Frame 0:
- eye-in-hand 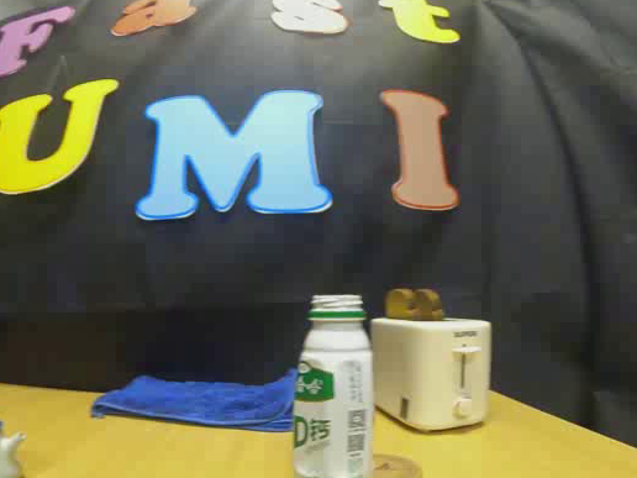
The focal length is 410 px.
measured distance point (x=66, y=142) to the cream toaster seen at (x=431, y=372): 32.9 inches
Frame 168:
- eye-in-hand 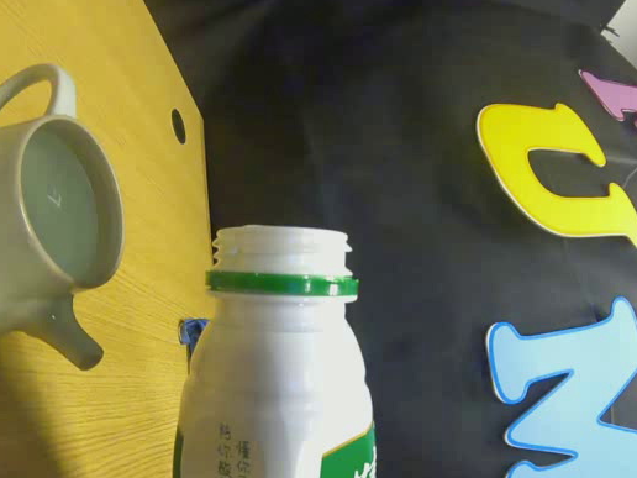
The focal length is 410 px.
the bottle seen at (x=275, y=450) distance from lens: 2.8 inches
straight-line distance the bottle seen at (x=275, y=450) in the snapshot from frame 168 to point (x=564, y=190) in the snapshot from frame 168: 25.6 inches
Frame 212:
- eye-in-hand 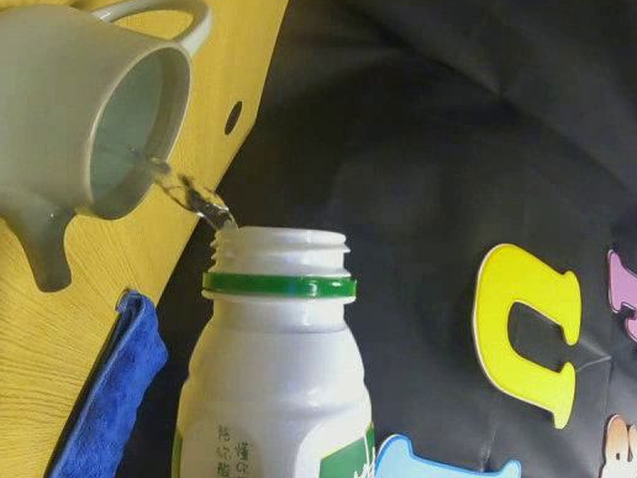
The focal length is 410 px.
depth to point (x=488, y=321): 22.2 inches
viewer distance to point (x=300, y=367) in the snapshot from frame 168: 3.2 inches
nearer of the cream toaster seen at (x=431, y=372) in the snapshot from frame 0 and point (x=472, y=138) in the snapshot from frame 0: the cream toaster seen at (x=431, y=372) in the snapshot from frame 0
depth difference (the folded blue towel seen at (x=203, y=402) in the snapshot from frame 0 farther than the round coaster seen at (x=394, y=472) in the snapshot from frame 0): 7.6 inches
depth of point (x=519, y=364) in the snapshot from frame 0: 27.6 inches
